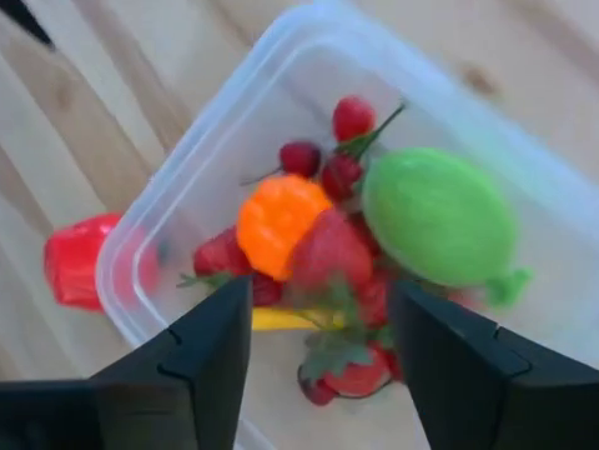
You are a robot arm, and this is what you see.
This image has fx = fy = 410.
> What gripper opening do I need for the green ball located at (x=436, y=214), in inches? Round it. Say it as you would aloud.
Three inches
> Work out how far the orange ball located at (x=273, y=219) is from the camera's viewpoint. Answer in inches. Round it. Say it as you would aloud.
Eight inches
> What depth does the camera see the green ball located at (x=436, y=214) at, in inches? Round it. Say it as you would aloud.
Seven inches
